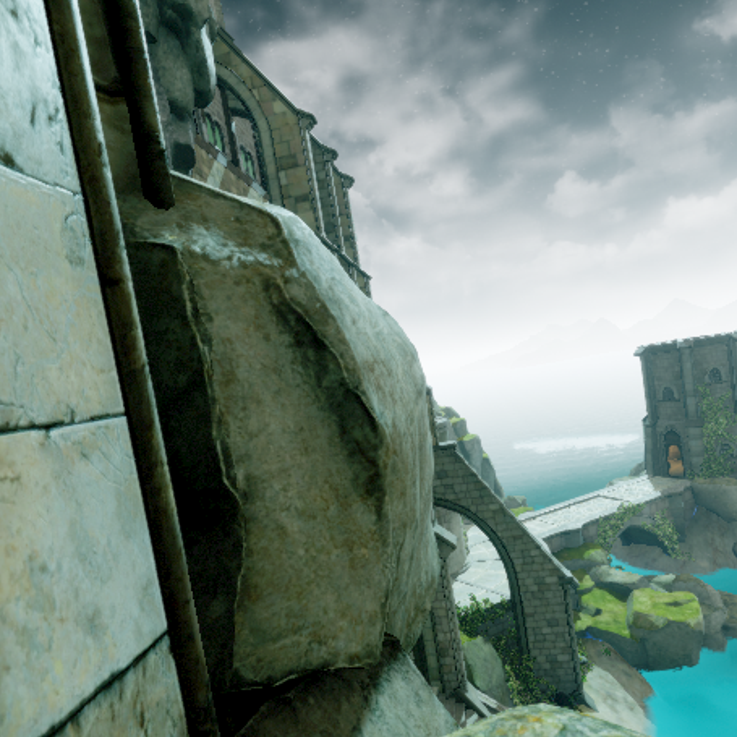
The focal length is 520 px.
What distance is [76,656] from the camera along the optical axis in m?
0.87

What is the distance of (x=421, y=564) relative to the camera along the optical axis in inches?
103

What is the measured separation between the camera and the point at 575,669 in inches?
779

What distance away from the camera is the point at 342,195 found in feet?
113

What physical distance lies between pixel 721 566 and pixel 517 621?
67.8 feet

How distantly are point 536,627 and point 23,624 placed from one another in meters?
23.1

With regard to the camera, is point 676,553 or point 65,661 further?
point 676,553

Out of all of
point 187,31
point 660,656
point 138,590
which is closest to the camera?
point 138,590

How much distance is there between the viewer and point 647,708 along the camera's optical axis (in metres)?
20.7

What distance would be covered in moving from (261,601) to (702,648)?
31.2m

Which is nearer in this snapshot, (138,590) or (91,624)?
(91,624)

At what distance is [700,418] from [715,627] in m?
15.8

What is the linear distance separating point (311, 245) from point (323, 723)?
1.78 m

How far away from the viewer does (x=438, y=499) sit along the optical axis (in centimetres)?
2087

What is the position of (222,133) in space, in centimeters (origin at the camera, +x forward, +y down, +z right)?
(3047, -1292, -811)

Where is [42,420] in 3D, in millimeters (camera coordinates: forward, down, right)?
(912, 95, -568)

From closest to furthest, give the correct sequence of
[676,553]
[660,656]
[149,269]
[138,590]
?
[138,590]
[149,269]
[660,656]
[676,553]

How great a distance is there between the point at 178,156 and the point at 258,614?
73.1 feet

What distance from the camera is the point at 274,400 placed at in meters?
1.79

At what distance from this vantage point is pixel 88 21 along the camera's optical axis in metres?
1.92

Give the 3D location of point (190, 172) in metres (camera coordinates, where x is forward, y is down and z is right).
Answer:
(23.27, -8.26, -7.62)

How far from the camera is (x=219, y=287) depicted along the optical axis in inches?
70.6

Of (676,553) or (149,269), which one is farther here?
(676,553)
